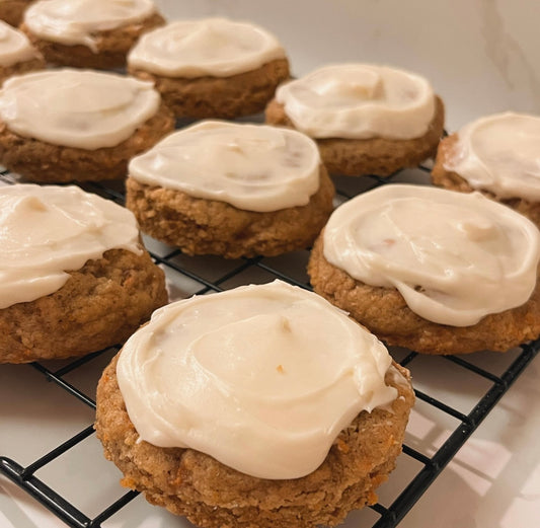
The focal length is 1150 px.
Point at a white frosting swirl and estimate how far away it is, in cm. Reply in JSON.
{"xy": [252, 378], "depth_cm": 27.8}
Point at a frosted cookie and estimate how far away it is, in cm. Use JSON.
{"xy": [231, 191], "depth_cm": 35.4}
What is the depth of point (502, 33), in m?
0.467
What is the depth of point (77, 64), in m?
0.474
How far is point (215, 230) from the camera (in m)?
0.356
